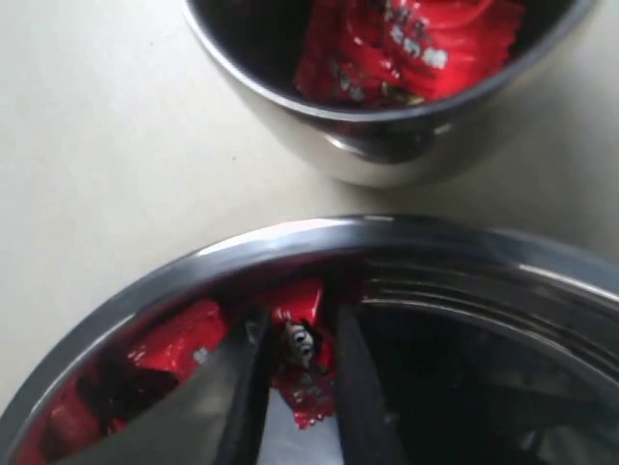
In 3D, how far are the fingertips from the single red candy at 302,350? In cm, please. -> About 0.9 centimetres straight-line.
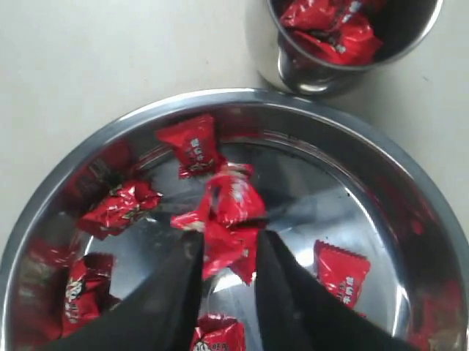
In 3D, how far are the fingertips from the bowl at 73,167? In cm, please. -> About 9.2 centimetres straight-line.
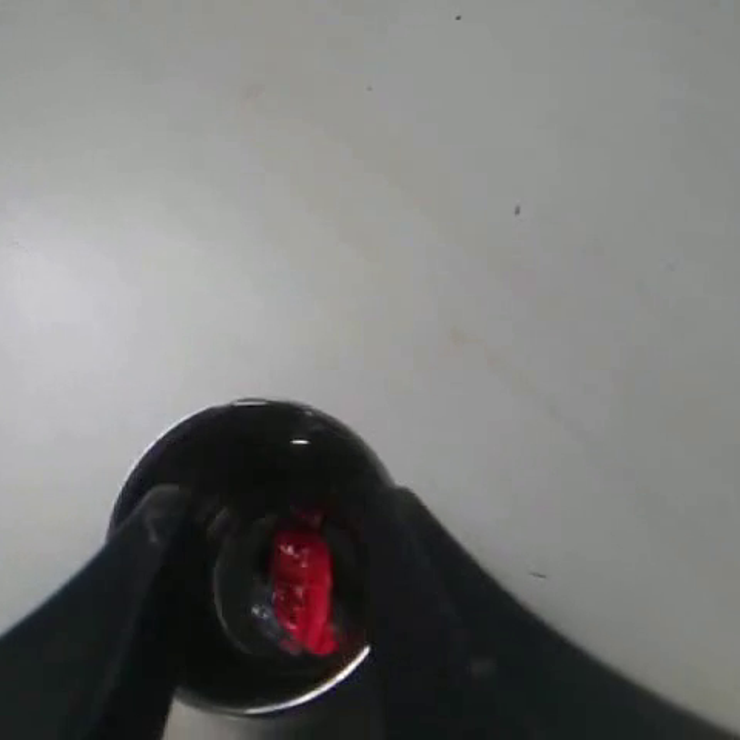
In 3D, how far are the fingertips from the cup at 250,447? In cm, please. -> About 6.1 centimetres straight-line.
